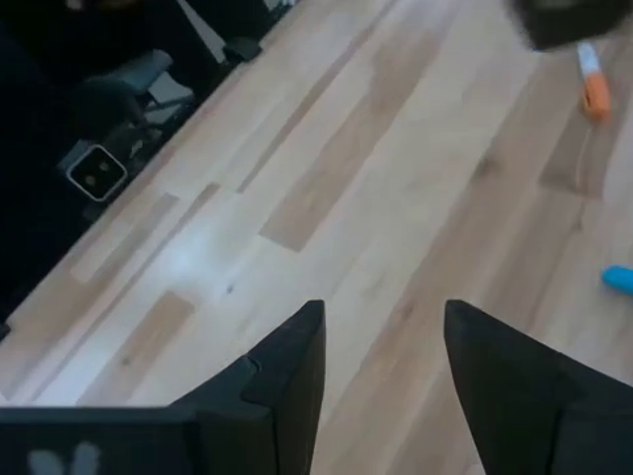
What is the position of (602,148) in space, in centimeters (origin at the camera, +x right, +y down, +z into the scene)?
(19.2, -6.0, 27.5)

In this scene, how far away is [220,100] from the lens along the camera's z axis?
0.472m

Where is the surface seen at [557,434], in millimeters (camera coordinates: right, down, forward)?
(34, 28, 57)

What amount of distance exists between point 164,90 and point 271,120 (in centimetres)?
15.3

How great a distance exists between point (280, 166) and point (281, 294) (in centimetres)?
12.7

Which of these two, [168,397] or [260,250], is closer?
[168,397]

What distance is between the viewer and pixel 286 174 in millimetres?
372

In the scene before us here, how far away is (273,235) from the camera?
1.118 ft

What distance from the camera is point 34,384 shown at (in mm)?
347

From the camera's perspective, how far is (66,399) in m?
0.328

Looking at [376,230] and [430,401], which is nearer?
[430,401]

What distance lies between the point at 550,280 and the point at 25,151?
17.82 inches

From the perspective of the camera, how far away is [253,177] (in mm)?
386

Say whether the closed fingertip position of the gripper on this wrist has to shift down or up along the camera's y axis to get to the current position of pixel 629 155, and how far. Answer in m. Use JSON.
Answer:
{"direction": "up", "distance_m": 0.073}

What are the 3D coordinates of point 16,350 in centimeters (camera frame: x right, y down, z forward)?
(-25.2, 9.5, 37.6)

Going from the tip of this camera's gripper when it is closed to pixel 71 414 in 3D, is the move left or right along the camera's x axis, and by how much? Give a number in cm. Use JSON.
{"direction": "left", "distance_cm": 3.8}

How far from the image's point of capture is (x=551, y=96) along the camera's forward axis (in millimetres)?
314

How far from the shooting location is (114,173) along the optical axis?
43.1 cm

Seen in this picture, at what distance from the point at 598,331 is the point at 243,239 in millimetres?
251

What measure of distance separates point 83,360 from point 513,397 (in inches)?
13.86

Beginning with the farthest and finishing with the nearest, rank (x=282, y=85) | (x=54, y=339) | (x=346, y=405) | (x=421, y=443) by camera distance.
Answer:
(x=282, y=85), (x=54, y=339), (x=346, y=405), (x=421, y=443)

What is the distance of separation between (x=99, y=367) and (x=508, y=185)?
32.7cm

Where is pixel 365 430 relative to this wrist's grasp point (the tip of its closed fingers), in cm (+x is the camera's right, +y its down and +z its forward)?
(1.0, 8.9, 12.8)

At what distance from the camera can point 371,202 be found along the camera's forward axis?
12.69 inches

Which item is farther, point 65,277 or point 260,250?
point 65,277

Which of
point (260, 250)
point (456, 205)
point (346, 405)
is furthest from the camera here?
point (260, 250)

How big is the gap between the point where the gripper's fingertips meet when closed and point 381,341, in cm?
16.1
